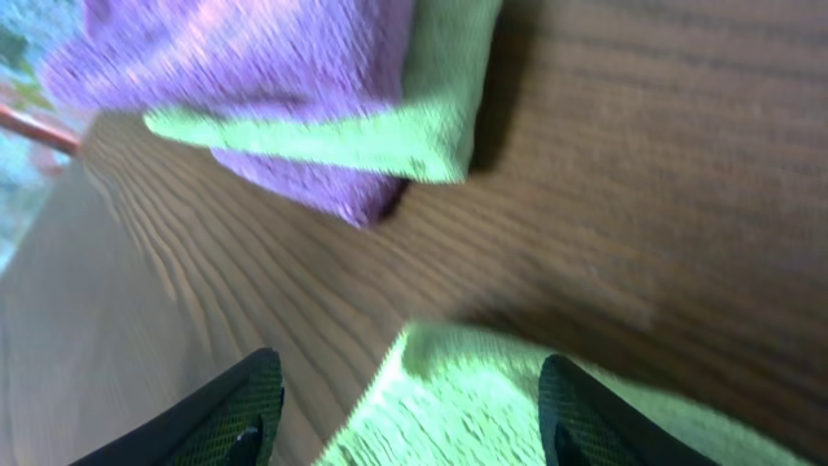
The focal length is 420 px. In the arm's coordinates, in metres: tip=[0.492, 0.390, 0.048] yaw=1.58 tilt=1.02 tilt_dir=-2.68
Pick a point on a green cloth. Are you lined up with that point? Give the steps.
Green cloth: at (446, 409)
Going straight down, the gripper lands at: (494, 396)
Offset right in the image ~ -0.017 m
Offset up in the image ~ -0.004 m
Image right, in the arm's axes = (cos(yaw), sin(yaw)) = (cos(1.58), sin(1.58)) = (-0.009, 1.000)
Image up, in the arm's axes = (-sin(yaw), cos(yaw)) = (-1.000, -0.009)
Move = offset right * image right + offset up * image up = -0.017 * (-0.009, 1.000) + (-0.004) * (-1.000, -0.009) = (0.004, -0.017) m
New position = tip + move = (0.492, 0.390) + (0.004, -0.017) = (0.496, 0.373) m
Length of the move = sqrt(0.004**2 + (-0.017)**2) = 0.017 m
Lined up (within 0.02 m)? 0.017 < 0.02, so yes
